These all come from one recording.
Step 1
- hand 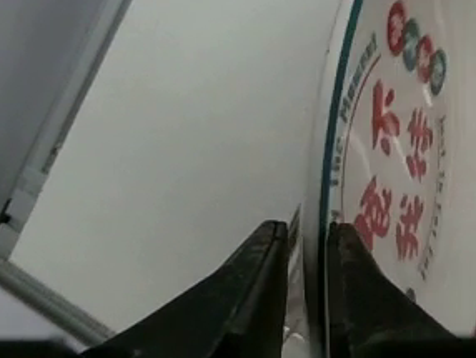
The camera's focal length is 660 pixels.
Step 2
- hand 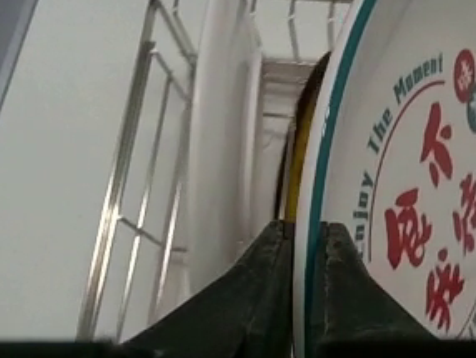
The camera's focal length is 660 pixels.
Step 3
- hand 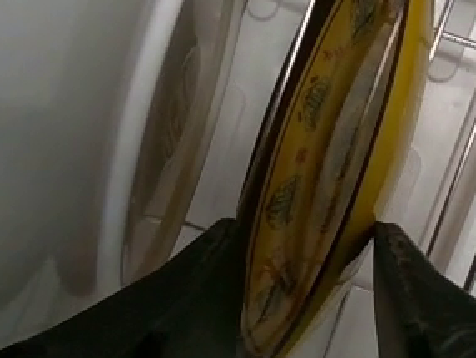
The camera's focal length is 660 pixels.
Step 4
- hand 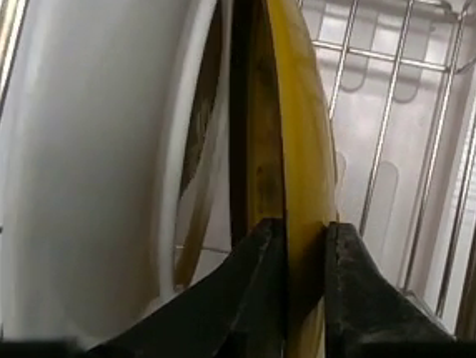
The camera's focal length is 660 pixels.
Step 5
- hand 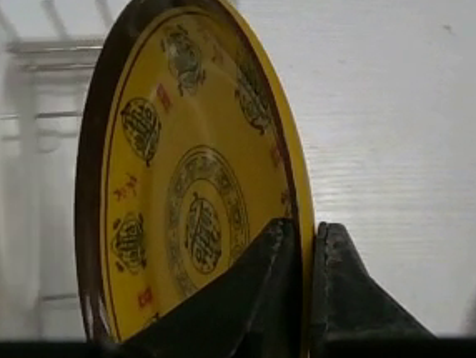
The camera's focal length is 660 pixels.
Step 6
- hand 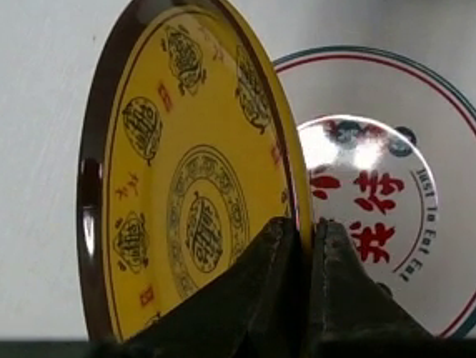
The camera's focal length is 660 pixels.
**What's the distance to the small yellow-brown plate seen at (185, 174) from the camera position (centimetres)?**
19.5 cm

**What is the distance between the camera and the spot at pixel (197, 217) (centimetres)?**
19.3 cm

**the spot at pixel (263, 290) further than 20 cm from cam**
No

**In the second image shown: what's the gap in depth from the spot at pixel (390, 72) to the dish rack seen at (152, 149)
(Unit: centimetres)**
35.4 cm

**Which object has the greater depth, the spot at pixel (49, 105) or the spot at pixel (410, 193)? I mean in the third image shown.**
The spot at pixel (410, 193)

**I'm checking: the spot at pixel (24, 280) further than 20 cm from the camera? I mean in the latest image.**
Yes

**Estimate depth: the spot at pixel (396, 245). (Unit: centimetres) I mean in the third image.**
12.1 cm

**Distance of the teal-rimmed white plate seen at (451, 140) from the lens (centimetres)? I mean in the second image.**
21.7 cm

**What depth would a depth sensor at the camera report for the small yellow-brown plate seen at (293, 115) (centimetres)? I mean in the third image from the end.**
13.7 cm

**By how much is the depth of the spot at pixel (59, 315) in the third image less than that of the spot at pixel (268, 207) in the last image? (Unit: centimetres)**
2.2 cm

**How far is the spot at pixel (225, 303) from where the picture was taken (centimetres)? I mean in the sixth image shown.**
9.6 cm

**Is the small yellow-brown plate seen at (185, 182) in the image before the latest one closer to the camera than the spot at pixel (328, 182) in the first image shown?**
No

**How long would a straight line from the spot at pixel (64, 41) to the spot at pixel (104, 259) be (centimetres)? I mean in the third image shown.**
5.2 cm

